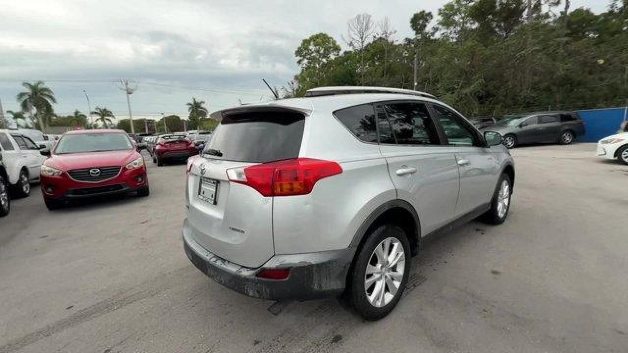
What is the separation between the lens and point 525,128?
15.2 metres

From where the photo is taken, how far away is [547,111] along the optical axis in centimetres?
1580

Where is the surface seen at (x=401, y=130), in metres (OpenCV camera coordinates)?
(0.75, -0.40, 2.81)

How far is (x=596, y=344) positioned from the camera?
2.23 meters

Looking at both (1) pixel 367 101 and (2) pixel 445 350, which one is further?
(1) pixel 367 101

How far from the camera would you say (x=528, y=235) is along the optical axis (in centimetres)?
418

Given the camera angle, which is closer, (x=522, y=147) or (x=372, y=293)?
(x=372, y=293)

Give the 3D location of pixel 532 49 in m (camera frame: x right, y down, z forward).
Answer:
(14.22, -8.31, 21.25)

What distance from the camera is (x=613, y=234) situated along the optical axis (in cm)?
412

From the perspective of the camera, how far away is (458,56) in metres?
24.4

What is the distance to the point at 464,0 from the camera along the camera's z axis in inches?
1366

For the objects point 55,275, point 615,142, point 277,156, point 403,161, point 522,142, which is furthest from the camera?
point 522,142

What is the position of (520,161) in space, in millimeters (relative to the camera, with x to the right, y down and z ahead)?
(6676, -482, 10547)

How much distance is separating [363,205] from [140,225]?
14.2ft

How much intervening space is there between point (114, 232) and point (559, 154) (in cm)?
1416

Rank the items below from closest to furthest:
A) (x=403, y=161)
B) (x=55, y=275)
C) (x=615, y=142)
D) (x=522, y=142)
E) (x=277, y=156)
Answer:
(x=277, y=156) → (x=403, y=161) → (x=55, y=275) → (x=615, y=142) → (x=522, y=142)

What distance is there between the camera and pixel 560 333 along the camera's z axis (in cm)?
235

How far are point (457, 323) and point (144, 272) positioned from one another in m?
3.12

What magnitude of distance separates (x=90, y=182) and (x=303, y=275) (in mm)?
5568

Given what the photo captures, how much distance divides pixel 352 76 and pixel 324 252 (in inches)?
1522

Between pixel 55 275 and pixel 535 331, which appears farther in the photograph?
pixel 55 275

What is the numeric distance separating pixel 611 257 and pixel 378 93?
313 centimetres

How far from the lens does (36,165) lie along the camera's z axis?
8.84 m
